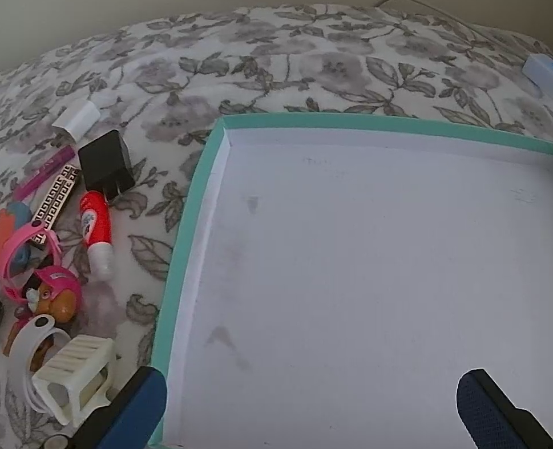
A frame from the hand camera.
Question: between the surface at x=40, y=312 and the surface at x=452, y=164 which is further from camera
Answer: the surface at x=452, y=164

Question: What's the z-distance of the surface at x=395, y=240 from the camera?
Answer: 222 mm from the camera.

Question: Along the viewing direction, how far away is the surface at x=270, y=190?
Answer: Around 256 mm.

